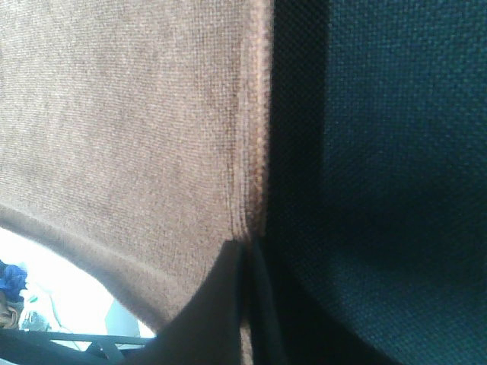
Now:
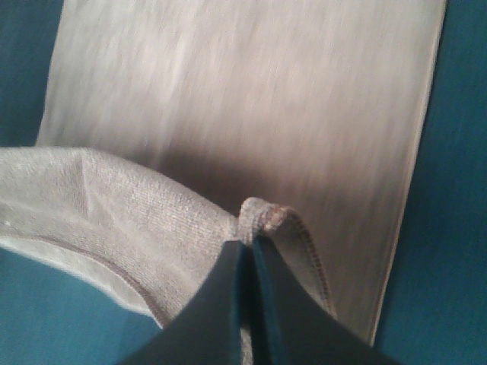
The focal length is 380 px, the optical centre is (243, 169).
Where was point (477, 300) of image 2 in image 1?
out of view
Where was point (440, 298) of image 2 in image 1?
out of view
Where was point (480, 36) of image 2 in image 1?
out of view
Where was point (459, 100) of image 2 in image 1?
out of view
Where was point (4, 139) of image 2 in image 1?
out of view
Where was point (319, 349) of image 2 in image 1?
on the gripper
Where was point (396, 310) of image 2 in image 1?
out of view
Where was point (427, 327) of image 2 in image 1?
out of view
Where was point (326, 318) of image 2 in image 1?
on the gripper
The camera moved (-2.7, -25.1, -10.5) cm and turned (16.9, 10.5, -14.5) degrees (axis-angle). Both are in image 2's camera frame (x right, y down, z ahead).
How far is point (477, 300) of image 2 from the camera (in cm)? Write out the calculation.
In image 1: out of view, so can't triangulate
Depth by eye ≈ 19.8 cm
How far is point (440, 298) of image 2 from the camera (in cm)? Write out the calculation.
In image 1: out of view, so can't triangulate
Depth by eye ≈ 20.6 cm
